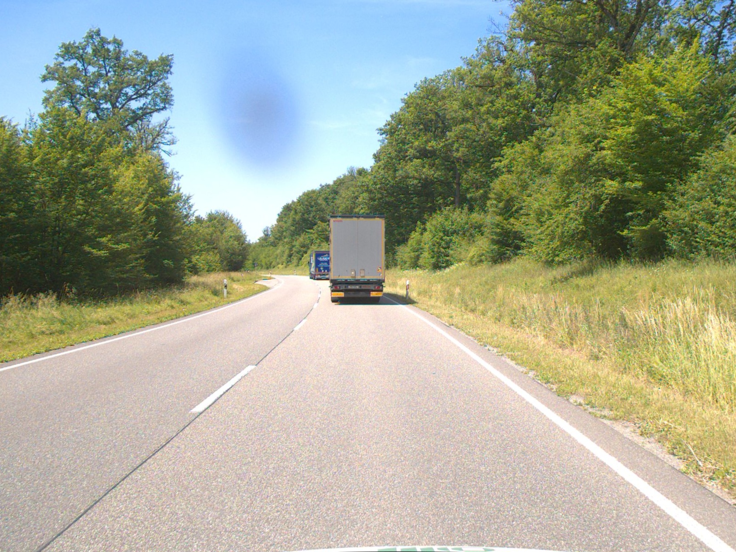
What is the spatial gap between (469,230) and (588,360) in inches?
2079

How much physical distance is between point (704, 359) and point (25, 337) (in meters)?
15.6

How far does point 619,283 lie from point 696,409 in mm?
12849

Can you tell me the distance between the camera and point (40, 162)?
1261 inches

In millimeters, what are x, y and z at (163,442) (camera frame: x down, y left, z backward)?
(1438, 1848, -6832)

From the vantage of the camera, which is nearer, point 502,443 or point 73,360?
point 502,443

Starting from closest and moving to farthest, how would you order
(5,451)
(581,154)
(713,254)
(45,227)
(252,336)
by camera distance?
(5,451) → (252,336) → (713,254) → (581,154) → (45,227)

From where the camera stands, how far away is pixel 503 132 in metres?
65.5

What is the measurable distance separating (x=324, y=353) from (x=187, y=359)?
2546 millimetres

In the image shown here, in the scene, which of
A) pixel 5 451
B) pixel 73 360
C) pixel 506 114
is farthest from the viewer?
pixel 506 114

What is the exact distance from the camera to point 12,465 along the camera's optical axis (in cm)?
607

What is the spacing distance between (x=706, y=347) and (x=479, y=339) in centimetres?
676

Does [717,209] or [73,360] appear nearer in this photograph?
[73,360]

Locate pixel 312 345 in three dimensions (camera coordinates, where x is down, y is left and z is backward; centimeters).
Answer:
(140, 118, -1581)

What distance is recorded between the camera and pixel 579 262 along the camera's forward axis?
3234cm

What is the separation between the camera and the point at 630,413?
26.6 feet

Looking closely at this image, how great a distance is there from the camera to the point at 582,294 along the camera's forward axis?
73.5 ft

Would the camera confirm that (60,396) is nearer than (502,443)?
No

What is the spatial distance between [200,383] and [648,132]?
60.3 ft

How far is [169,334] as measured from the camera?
18637 mm

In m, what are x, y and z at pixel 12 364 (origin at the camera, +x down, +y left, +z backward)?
(1.41, 5.98, -12.74)

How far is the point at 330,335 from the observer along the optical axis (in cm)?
1847

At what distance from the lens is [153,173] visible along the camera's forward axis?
46178 mm
